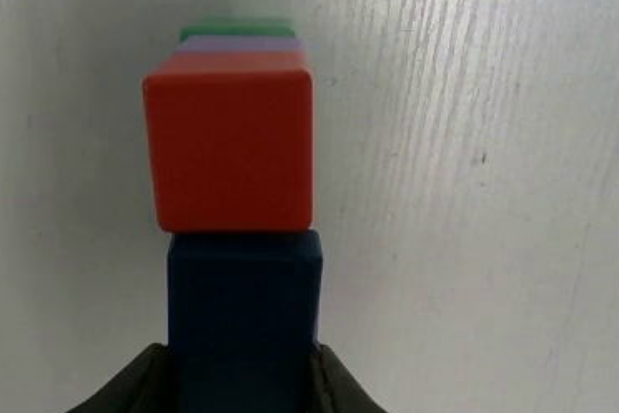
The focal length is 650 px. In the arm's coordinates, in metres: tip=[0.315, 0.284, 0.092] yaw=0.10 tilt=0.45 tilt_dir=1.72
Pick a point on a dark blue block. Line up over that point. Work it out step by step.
Dark blue block: at (243, 290)
Spot straight below the gripper: (240, 357)
Error right in the image ≈ 0.001 m
Error up in the image ≈ 0.024 m
Image right, in the arm's axes = (cos(yaw), sin(yaw)) = (cos(0.10), sin(0.10)) = (0.995, 0.100)
Image up, in the arm's axes = (-sin(yaw), cos(yaw)) = (-0.100, 0.995)
Move = error right × image right + error up × image up = 0.001 × (0.995, 0.100) + 0.024 × (-0.100, 0.995) = (-0.001, 0.024) m
New position = tip + move = (0.315, 0.284) + (-0.001, 0.024) = (0.314, 0.308) m
Distance to move = √((-0.001)² + 0.024²) = 0.024 m
Lined up already (within 0.02 m)? 0.024 ≥ 0.02, so no
